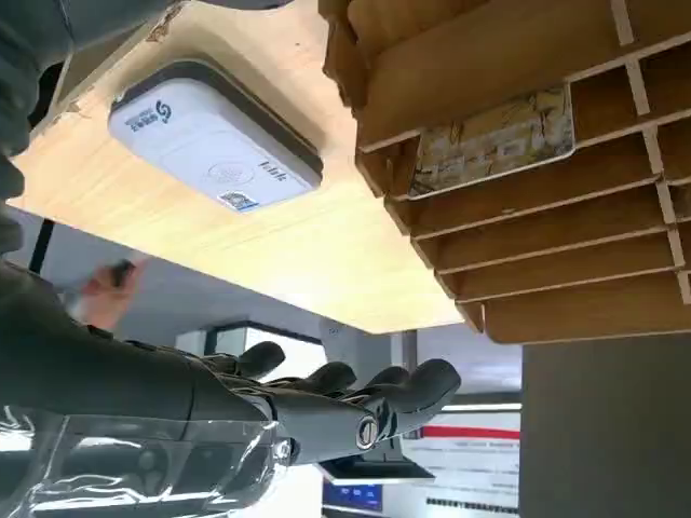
Which of the two, the patterned card seen at 493,139 or the grey-white sensor seen at 214,139, is further from the camera?
Answer: The grey-white sensor, I'd say.
How far from the camera would you say point 224,113 is in inches?
Answer: I'd say 10.3 in.
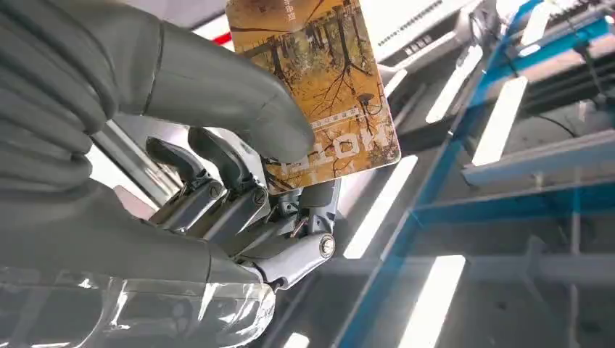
Which of the two, point 553,114 or point 399,262, is further from the camera?
Answer: Point 553,114, I'd say.
How far from the camera would you say point 546,258 is in inches?
Answer: I'd say 73.0 in.
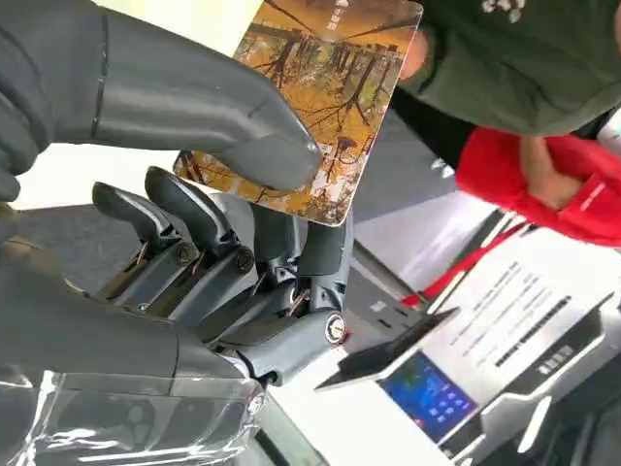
Which of the two, point 405,349 or point 62,175, is further from the camera?
Answer: Point 405,349, I'd say.
How far from the camera would you say point 362,426 is in inches?
Answer: I'd say 121.7 in.
